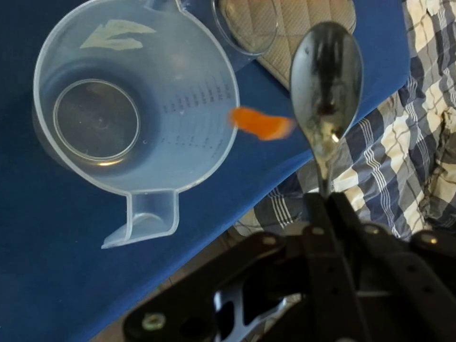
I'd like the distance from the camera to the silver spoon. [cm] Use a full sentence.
Measured from the camera, the silver spoon is 16.5 centimeters away.
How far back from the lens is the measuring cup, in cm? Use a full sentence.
The measuring cup sits 30.8 centimeters from the camera.
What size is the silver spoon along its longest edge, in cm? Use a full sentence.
Judging from the image, the silver spoon is about 7.4 centimeters long.
